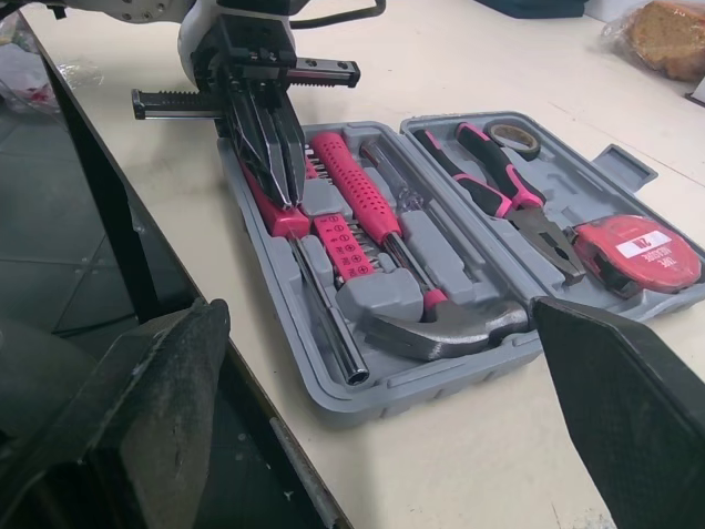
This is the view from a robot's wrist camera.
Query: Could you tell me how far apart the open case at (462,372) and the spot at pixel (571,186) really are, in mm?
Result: Roughly 191 millimetres in a straight line.
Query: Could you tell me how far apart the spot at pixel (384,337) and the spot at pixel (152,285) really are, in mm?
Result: Roughly 725 millimetres in a straight line.
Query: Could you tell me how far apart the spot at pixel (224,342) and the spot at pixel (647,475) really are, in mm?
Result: Roughly 84 millimetres in a straight line.
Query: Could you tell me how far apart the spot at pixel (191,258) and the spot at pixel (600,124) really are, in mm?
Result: Roughly 399 millimetres in a straight line.
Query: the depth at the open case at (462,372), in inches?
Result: It's 6.8 inches away.
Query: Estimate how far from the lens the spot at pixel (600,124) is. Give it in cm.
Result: Roughly 41.4 centimetres from the viewpoint.
